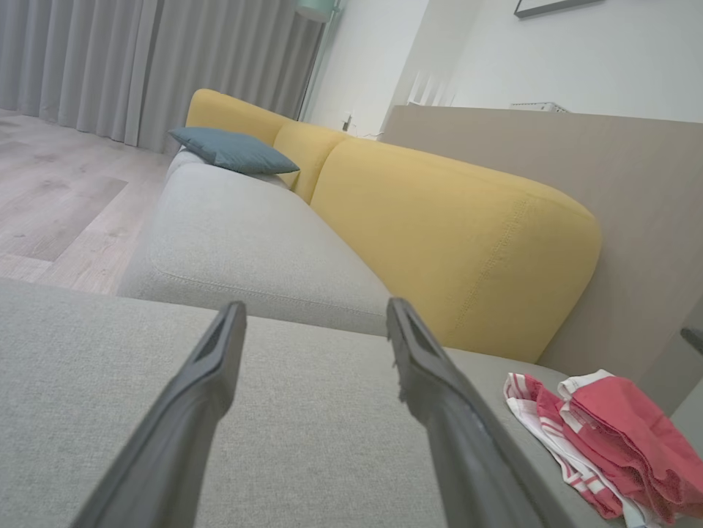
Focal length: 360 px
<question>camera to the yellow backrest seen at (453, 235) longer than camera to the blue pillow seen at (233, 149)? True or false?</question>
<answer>false</answer>
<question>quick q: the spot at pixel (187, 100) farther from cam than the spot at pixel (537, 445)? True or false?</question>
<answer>true</answer>
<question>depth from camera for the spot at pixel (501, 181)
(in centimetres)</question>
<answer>79 cm</answer>
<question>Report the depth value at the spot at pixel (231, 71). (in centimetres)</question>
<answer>325 cm</answer>
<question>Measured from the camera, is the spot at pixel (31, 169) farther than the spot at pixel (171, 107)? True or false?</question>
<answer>false</answer>
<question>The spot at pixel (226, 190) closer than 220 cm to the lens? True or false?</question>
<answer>true</answer>
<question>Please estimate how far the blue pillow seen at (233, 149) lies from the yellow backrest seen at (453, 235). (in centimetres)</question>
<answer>119 cm</answer>
